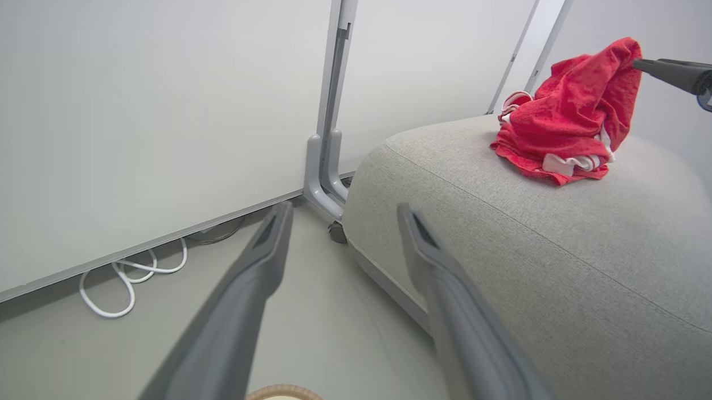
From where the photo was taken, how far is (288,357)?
49.4 centimetres

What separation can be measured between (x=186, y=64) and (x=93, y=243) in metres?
0.354

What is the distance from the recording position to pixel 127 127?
418 millimetres

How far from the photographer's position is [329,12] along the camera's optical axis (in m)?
0.555

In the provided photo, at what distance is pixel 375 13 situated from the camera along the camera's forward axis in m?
0.636

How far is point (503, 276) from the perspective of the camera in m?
0.363

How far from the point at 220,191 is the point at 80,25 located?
351 millimetres

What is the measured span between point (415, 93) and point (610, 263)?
2.451 feet

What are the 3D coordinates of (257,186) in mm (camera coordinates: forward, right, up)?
(668, -240, 32)

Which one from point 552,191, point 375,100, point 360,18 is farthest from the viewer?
point 375,100

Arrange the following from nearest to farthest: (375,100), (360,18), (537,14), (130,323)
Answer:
(130,323) → (360,18) → (375,100) → (537,14)

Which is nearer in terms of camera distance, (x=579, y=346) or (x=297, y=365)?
(x=579, y=346)

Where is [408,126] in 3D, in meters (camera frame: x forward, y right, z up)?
(0.996, 0.188, 0.268)

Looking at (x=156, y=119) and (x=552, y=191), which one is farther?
(x=156, y=119)

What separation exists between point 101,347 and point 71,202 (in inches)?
9.73

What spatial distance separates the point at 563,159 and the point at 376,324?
0.446 meters

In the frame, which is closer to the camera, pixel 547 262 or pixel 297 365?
pixel 547 262

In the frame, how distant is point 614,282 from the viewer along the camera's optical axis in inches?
11.71

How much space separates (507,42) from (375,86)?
2.595ft

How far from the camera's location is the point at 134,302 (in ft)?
1.695

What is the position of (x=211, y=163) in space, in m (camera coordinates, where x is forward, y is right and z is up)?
(0.551, -0.292, 0.074)

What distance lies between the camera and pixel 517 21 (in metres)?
1.120

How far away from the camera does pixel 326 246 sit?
73.1cm
